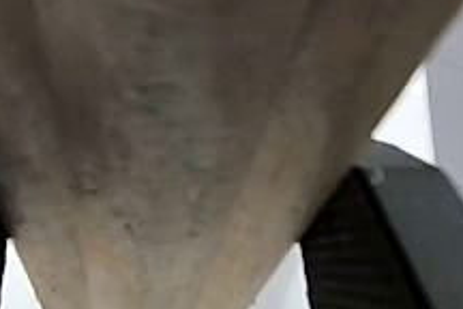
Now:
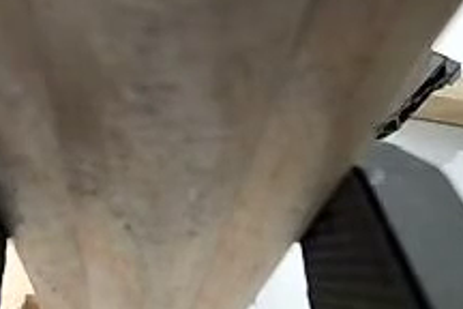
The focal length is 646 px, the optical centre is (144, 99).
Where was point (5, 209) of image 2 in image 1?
on the gripper
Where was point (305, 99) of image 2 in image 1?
on the gripper
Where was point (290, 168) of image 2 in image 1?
on the gripper
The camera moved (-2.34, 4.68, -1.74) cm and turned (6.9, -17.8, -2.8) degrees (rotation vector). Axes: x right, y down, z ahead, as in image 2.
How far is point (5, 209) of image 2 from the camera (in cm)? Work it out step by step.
Same point in image 1: it moves with the camera, so can't triangulate
Depth by eye ≈ 8.3 cm
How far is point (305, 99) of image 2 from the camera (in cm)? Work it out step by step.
Same point in image 1: it moves with the camera, so can't triangulate
Depth by eye ≈ 6.1 cm
